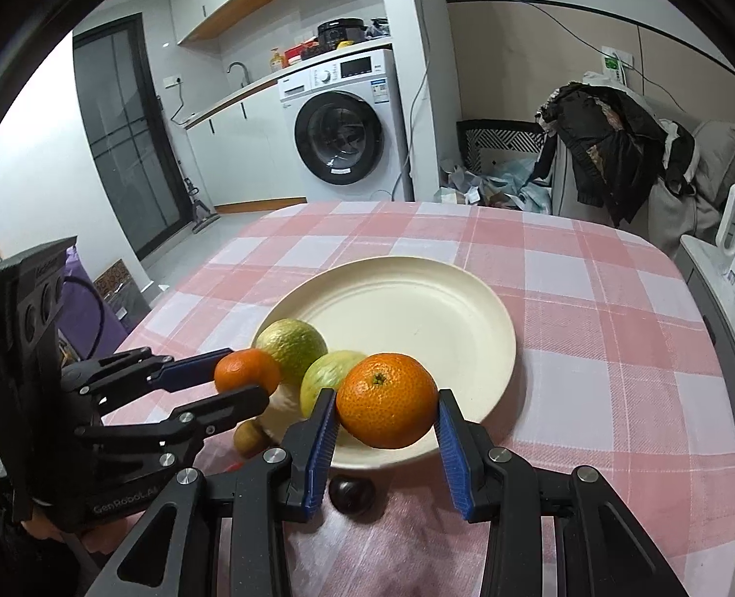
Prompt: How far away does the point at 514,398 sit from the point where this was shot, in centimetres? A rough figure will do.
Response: approx. 17 cm

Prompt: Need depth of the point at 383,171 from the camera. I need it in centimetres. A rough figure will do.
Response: approx. 138 cm

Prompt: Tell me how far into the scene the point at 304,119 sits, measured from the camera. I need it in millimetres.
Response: approx. 1285 mm

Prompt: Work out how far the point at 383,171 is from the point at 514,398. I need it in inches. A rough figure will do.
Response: approx. 55 in

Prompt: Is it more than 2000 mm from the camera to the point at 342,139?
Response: nope

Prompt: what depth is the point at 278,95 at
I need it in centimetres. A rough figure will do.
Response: approx. 142 cm

